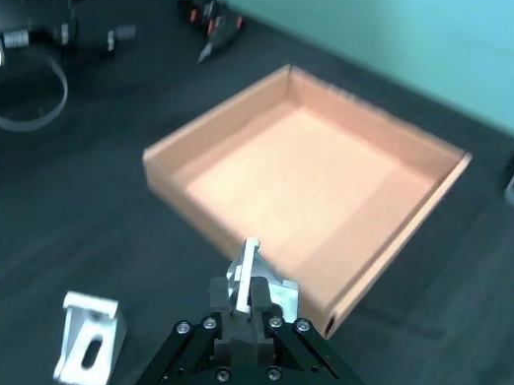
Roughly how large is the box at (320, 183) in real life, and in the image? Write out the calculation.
Physical size ≈ 20.3 cm
Endpoints: (222, 104), (400, 248)
Apparent size = √((400 - 222)² + (248 - 104)²) = 229 px
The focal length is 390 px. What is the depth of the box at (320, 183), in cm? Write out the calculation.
Depth = focal length · physical size / apparent size = 390 · 20.3 / 229 = 34.6 cm
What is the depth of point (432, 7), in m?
0.663
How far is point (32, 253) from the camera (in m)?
0.316
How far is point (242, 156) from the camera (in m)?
0.392
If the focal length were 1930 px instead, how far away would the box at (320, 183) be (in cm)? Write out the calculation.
Depth = focal length · physical size / apparent size = 1930 · 20.3 / 229 = 171.1 cm
